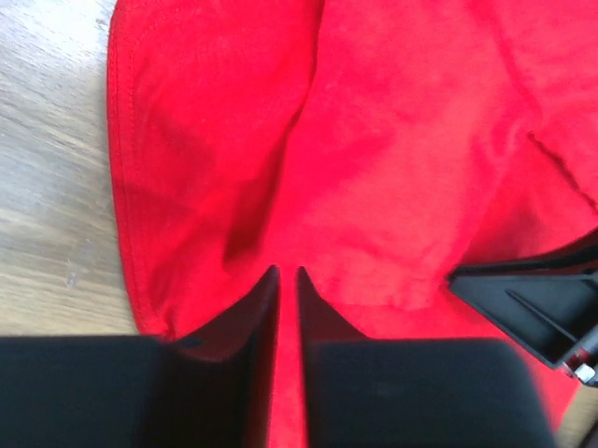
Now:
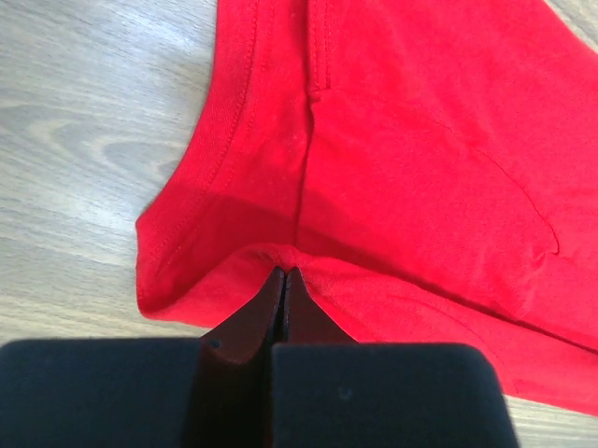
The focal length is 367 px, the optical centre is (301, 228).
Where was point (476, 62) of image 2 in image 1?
out of view
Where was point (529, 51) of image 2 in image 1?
out of view
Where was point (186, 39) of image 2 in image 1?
out of view
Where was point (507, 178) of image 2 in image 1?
out of view
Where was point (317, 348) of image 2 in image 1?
on the gripper
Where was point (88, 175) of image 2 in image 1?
out of view
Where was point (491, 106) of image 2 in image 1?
out of view
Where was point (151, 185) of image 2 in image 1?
out of view
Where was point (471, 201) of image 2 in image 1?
out of view
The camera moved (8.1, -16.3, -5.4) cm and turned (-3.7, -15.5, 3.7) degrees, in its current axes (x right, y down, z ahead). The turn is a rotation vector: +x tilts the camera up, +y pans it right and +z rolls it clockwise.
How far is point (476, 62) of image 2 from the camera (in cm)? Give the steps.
Match in image 1: out of view, so can't triangulate
Depth by eye ~ 19.5 cm
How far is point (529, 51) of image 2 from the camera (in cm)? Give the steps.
Match in image 1: out of view, so can't triangulate
Depth by eye ~ 19.7 cm
